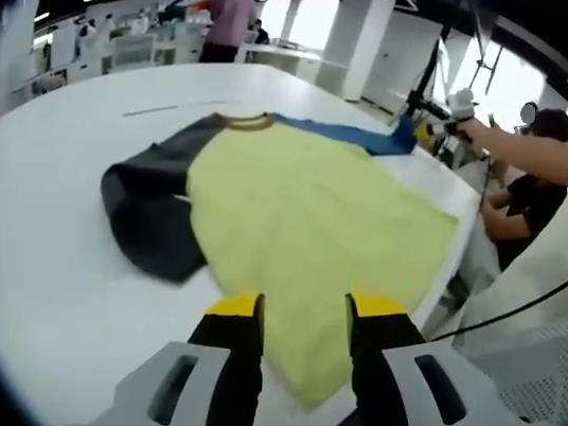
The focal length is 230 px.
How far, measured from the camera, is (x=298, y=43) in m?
3.964

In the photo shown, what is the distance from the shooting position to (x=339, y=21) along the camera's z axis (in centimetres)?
298.7

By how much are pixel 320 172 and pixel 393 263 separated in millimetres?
173

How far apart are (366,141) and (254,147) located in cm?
26.1

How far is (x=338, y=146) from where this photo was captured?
0.413 m

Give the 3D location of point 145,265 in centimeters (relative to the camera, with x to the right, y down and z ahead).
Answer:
(-12.4, 4.8, 16.9)

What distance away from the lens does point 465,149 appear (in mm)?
1440

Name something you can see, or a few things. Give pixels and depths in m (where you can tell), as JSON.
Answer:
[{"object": "brownish collar", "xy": [249, 120], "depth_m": 0.414}, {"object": "white table", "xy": [53, 269]}]

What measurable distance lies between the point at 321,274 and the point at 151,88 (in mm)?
654

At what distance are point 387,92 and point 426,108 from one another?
4172 millimetres

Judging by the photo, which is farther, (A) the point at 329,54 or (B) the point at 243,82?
(A) the point at 329,54

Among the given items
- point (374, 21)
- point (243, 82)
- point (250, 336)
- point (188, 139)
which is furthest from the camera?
point (374, 21)

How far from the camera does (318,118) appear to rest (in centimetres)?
51.7

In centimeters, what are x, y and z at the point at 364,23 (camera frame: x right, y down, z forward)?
(130.4, -327.5, 267.7)

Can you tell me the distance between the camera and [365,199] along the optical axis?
1.004ft

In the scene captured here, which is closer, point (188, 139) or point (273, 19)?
point (188, 139)

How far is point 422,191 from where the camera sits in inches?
14.70

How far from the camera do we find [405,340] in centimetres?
6.5
